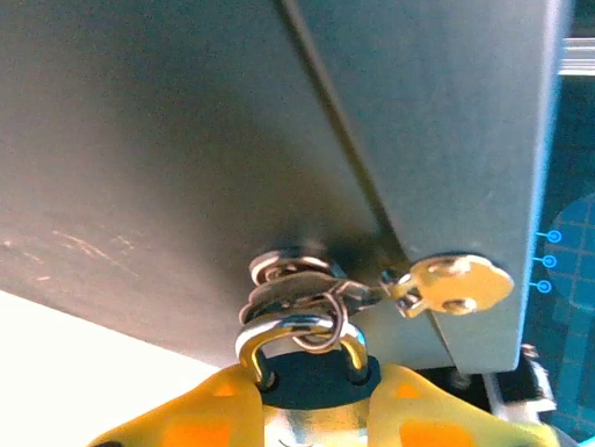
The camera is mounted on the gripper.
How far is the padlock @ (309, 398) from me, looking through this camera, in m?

0.076

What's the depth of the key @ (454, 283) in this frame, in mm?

67

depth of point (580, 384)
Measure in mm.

578

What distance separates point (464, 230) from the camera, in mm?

57

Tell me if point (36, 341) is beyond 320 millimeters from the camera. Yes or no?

no

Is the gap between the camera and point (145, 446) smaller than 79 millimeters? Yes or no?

yes

